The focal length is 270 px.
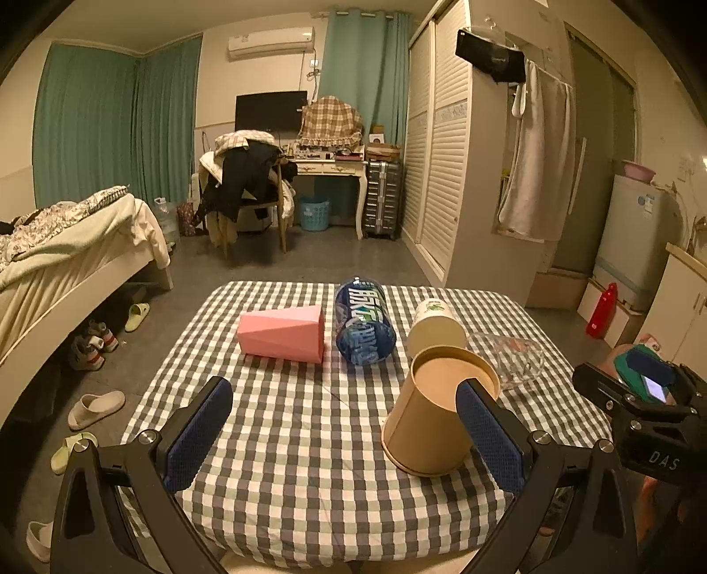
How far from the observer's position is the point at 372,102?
208.2cm

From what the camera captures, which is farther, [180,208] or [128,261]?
[180,208]

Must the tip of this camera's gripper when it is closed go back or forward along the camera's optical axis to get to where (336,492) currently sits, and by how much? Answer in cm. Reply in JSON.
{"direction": "forward", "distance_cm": 4.4}

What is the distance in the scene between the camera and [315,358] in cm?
28.8

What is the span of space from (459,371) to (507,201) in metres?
1.284

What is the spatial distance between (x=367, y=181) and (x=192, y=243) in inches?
65.30

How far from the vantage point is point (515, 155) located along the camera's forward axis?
996 millimetres

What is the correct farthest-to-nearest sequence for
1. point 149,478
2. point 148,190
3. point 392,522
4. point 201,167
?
point 148,190 > point 201,167 > point 392,522 > point 149,478

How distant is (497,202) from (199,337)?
4.448ft

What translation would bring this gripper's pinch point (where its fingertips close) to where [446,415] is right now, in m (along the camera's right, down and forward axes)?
(0.067, 0.038, 0.026)

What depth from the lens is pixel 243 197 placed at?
60.74 inches

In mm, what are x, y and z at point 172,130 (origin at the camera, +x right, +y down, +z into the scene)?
(-1969, -1972, 2192)

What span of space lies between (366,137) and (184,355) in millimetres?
2591

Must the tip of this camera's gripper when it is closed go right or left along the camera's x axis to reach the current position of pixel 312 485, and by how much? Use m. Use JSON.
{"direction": "left", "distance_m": 0.024}

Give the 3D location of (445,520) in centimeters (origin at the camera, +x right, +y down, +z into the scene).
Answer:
(7.9, 17.0, 14.9)

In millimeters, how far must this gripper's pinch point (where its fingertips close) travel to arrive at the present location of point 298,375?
171

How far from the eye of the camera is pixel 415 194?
6.694 ft

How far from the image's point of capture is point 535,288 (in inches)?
55.12

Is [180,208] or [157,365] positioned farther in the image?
[180,208]

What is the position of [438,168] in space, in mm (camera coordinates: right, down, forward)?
(628, -890, 1572)

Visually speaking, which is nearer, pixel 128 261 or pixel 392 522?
pixel 392 522

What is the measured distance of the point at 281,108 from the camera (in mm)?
2093

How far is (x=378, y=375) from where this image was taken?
0.296 metres

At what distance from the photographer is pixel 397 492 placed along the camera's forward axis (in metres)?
0.175

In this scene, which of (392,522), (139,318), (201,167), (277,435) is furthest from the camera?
(201,167)

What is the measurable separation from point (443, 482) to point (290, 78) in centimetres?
300.8

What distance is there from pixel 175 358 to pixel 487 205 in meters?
1.356
